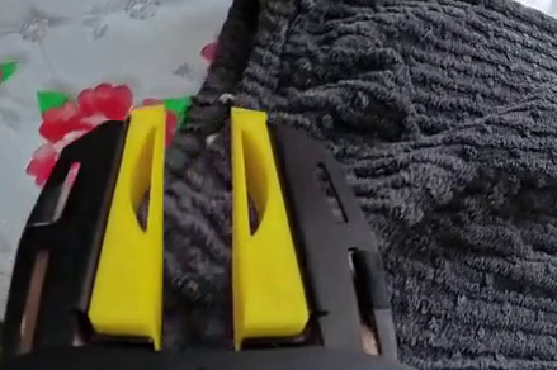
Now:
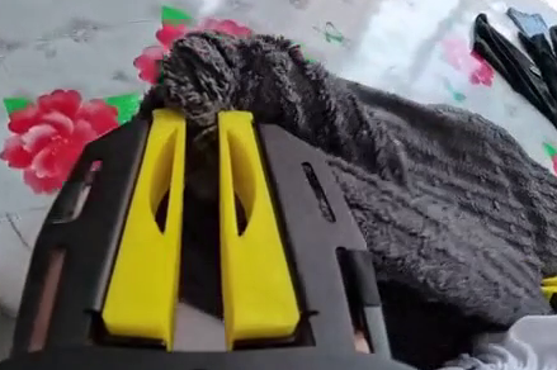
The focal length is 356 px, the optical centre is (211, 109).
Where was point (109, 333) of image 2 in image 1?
on the gripper
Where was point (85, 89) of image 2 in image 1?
[138, 85]
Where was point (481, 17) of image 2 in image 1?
out of view
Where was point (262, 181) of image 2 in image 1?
moved
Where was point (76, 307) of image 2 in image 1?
on the gripper
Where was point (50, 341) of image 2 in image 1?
on the gripper
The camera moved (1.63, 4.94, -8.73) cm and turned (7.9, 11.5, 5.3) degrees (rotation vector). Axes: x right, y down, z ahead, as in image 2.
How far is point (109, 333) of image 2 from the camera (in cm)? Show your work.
Same point in image 1: it moves with the camera, so can't triangulate
Estimated depth ~ 6.0 cm
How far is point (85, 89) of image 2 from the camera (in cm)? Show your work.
Same point in image 1: (138, 85)
Lens distortion: small
Without the rotation = (138, 85) rotated by (-7.9, -11.5, -5.3) degrees = (59, 145)
Disparity in y = 145 - 89 = 56 px
Pixels from centre = 145 - 109 = 36 px
Depth = (focal length * move down - pixels from centre * move ahead) / disparity = (356 * 4.94 - 36 * (-8.73)) / 56 = (1758.64 - (-314.28)) / 56 = 2072.92 / 56 = 37.0 cm
